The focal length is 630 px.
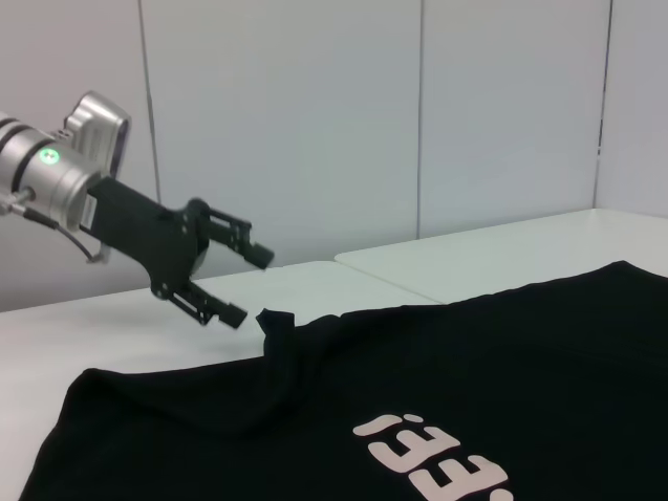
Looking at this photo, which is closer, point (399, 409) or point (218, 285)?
point (399, 409)

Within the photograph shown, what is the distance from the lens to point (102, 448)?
1.354 ft

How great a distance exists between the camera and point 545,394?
1.566ft

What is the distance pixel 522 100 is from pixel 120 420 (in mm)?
880

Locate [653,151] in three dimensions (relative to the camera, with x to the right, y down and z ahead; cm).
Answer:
(55.9, -17.3, 111.6)

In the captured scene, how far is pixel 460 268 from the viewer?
2.738 feet

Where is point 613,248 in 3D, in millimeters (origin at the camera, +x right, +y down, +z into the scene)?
(405, -2, 924)

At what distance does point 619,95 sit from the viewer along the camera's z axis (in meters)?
1.154

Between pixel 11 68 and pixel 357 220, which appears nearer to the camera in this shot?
pixel 11 68

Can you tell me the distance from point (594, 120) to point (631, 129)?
6.7cm

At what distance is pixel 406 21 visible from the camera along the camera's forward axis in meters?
0.951

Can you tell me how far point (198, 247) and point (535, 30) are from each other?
77.8 centimetres

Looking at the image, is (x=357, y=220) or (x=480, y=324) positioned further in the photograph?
(x=357, y=220)

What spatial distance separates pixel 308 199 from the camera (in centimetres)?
93.9

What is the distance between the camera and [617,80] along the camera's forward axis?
1154 mm

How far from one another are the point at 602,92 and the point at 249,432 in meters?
1.010

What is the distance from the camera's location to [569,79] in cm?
112.7
